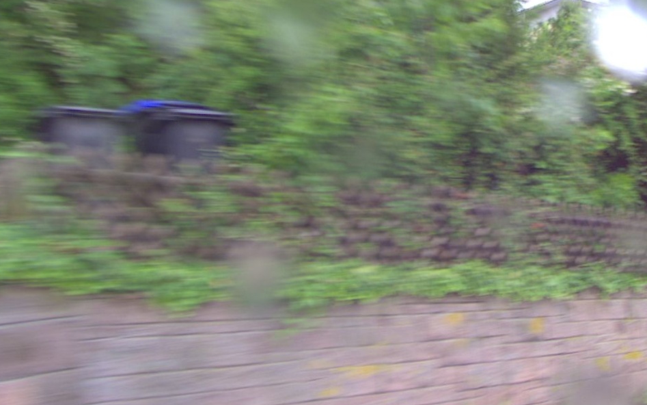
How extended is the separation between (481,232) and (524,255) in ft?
1.34

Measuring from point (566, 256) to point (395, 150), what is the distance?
1.91 m

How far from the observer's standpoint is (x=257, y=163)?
14.1ft

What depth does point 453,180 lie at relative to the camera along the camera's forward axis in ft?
20.0

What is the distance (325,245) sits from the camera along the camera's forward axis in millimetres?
4488

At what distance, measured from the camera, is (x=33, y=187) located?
3689mm

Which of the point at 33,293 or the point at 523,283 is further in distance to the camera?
the point at 523,283

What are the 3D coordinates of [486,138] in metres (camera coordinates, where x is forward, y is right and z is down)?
(6.37, 1.54, -0.59)

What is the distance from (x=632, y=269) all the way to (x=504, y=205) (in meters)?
1.83

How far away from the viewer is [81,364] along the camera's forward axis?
3626 mm

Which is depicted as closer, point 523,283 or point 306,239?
point 306,239

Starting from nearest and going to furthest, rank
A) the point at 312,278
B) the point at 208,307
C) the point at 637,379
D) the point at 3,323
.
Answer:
the point at 3,323
the point at 208,307
the point at 312,278
the point at 637,379

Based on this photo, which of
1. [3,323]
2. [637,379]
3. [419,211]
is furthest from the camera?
[637,379]

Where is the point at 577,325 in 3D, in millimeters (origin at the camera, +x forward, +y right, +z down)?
(5643, 2226, 1027)

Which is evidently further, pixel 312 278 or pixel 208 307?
pixel 312 278

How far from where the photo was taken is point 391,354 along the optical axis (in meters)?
4.57

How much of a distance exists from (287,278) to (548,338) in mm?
2506

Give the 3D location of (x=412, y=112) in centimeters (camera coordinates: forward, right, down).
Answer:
(487, 64, -62)

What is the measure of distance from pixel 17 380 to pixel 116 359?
0.45 m

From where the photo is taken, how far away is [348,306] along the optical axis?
4.45m

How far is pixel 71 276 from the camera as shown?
3.64 metres

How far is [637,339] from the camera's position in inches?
241

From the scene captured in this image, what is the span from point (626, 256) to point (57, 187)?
4977 millimetres
